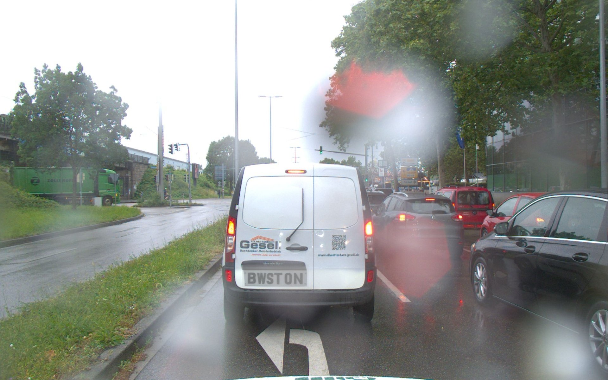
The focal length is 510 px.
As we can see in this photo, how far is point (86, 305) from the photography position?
18.7 ft

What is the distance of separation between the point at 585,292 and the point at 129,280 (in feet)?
18.7

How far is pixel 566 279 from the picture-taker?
4.84 metres

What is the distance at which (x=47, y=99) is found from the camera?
97.5 feet

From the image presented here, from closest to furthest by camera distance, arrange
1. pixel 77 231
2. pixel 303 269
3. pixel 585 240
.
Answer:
pixel 585 240 < pixel 303 269 < pixel 77 231

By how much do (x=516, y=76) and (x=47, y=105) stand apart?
25709mm

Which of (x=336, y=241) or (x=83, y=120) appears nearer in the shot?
(x=336, y=241)

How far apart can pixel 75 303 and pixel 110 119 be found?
90.7 ft

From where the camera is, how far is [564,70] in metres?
18.4

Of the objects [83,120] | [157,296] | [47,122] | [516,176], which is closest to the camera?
[157,296]

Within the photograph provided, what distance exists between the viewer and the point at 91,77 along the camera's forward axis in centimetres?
3225

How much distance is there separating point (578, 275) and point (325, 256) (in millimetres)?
2424

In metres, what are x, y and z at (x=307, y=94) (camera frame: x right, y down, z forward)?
(-0.02, -0.93, 5.42)

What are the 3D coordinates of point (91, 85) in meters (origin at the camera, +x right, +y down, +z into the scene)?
(-13.37, -5.96, 31.42)

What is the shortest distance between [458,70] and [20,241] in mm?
15843

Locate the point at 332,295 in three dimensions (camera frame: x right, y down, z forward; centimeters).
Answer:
(25, 109, 539)

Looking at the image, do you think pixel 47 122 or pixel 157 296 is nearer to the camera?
pixel 157 296

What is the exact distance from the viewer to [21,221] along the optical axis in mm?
23098

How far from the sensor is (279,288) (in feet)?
17.7

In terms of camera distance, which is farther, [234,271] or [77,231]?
[77,231]

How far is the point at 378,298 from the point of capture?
5.43 meters

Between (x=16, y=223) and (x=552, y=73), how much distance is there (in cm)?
2197

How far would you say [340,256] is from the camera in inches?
215
